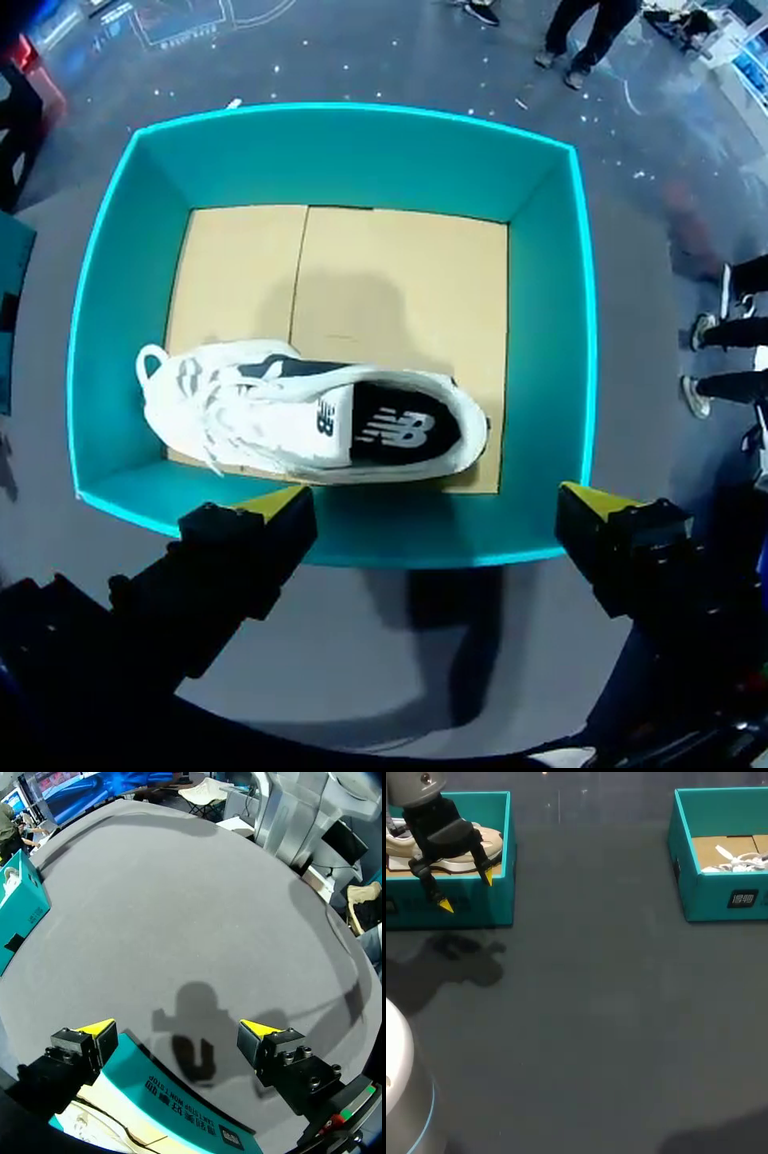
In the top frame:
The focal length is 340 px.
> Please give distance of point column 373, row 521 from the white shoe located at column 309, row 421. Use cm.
My estimate is 8.9 centimeters.
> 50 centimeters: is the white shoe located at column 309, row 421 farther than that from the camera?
No
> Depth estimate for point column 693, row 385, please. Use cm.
Maybe 110.8 centimeters.
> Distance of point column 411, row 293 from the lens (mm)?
Somewhere near 316 millimeters.
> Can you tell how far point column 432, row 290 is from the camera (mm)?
It's 317 millimeters away.
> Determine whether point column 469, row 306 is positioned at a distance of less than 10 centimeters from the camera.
No
